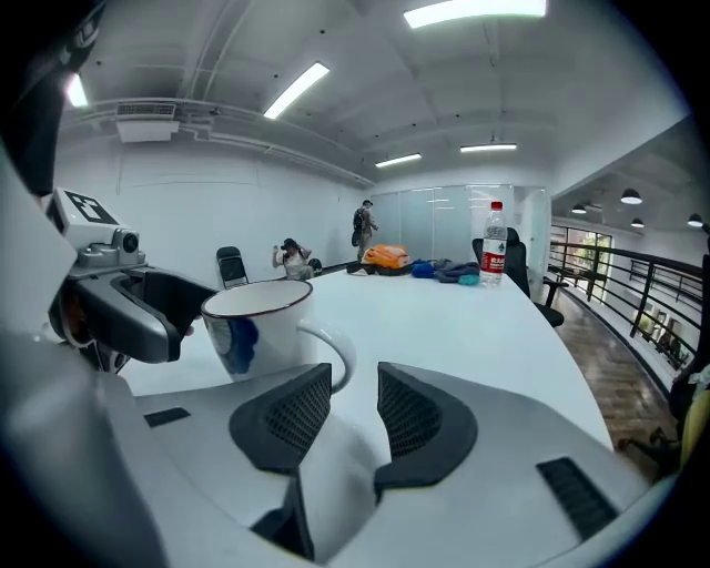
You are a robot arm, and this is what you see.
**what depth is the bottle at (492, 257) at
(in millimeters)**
369 millimeters from the camera.

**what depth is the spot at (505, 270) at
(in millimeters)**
1125 millimeters from the camera.

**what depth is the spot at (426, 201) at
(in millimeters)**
4400 millimeters from the camera.

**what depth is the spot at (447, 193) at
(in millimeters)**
3993 millimeters from the camera.

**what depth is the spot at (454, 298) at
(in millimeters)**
337 millimeters from the camera.

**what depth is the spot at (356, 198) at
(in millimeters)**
5277 millimeters from the camera.

